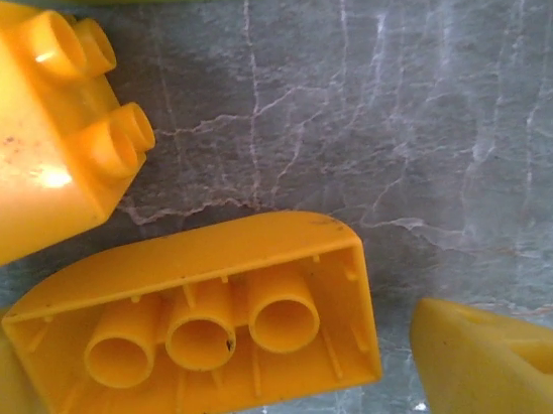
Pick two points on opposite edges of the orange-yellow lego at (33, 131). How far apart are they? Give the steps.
Physical span ≈ 3.5 cm
Edges: (33, 8), (33, 251)
Span in pixels = 251 - 8 = 243 px
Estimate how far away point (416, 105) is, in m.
0.082
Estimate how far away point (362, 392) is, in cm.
10.4
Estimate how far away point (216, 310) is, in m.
0.071
